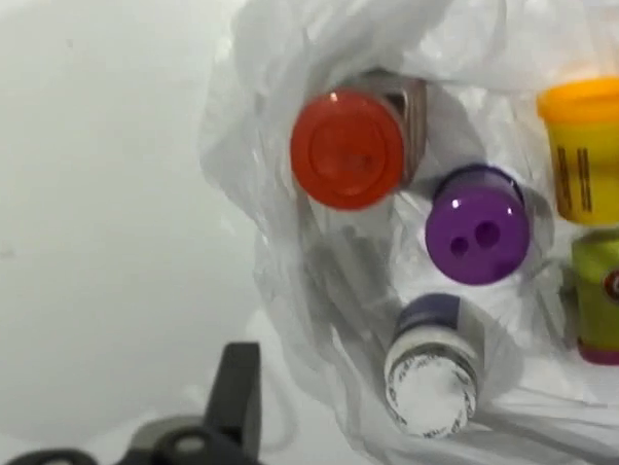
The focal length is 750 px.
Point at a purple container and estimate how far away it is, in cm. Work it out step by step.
Position in the image: (477, 226)
Edge pixels: (427, 224), (530, 224)
Span in pixels = 530 - 427 = 103 px
Physical span: about 4.4 cm
Depth = focal length * physical span / span in pixels = 750 * 4.4 / 103 = 32.0 cm
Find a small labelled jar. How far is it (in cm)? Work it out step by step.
Position in the image: (436, 352)
Edge pixels: (385, 358), (480, 372)
Span in pixels = sqrt((480 - 385)^2 + (372 - 358)^2) = 96 px
Physical span: about 4.3 cm
Depth = focal length * physical span / span in pixels = 750 * 4.3 / 96 = 33.6 cm
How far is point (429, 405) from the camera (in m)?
0.331
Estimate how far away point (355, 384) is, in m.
0.336
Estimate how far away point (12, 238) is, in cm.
45.4
